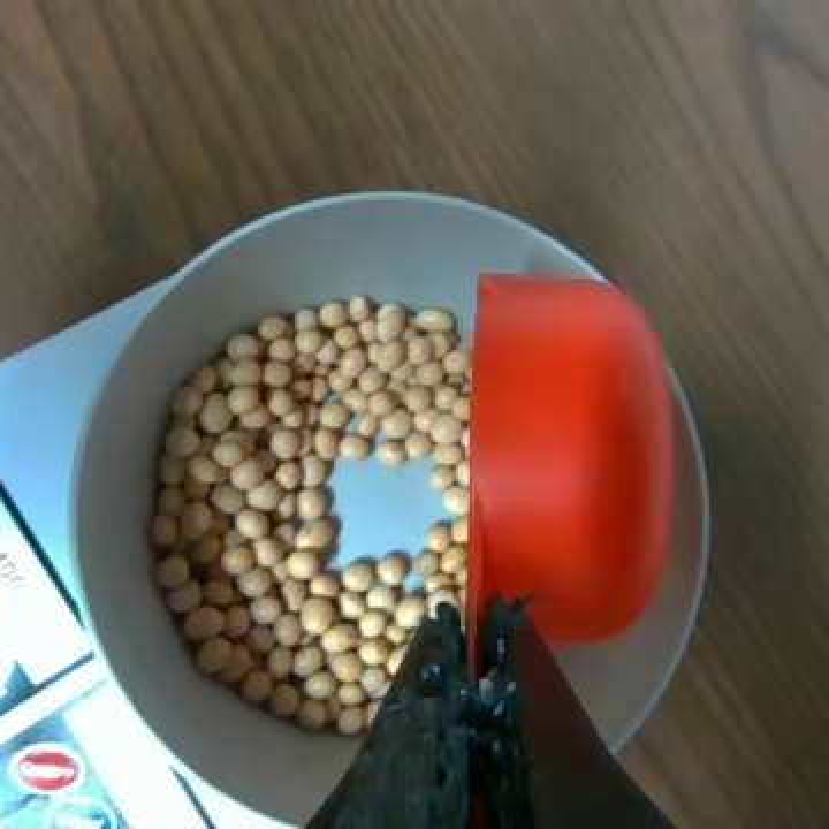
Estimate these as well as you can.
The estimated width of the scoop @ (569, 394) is 2.9 centimeters.
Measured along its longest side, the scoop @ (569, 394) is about 5.5 centimeters.
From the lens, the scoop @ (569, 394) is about 10.4 centimeters away.
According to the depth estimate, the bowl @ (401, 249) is 16.3 centimeters from the camera.
